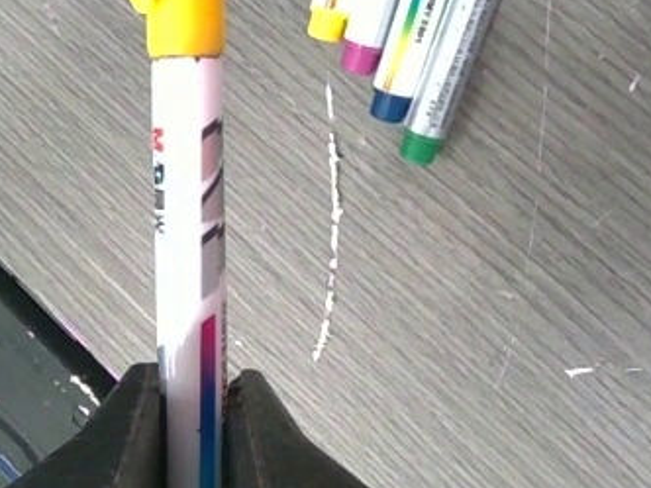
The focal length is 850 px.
Relative to the camera, point (x=236, y=255) sits at a depth of 0.255 meters.
The z-distance from the camera to point (x=600, y=69) is 0.206 meters.
The camera is separated from point (x=281, y=206) by 0.245 meters.
